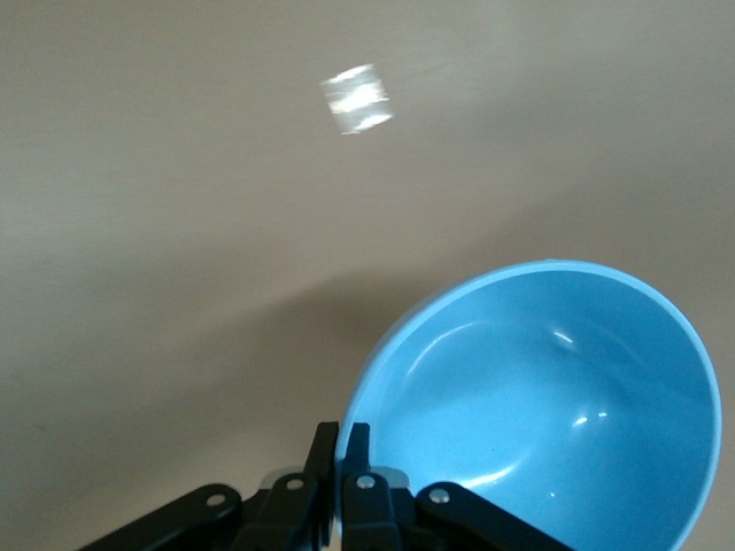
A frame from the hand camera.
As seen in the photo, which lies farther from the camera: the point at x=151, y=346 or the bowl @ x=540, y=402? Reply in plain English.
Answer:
It would be the point at x=151, y=346.
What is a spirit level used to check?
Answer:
A spirit level is used to check whether a surface is level or plumb.
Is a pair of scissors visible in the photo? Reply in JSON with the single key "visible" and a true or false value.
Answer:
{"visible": false}
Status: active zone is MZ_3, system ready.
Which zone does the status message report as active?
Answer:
The active zone is MZ_3.
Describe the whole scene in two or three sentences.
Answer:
A black gripper at the bottom edge is holding the rim of a shiny blue bowl. The bowl is above a plain grey-beige surface, with soft shadows falling across it. A small, shiny silvery patch lies on the surface near the top.
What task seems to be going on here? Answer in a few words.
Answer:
Gripping a bowl by its rim
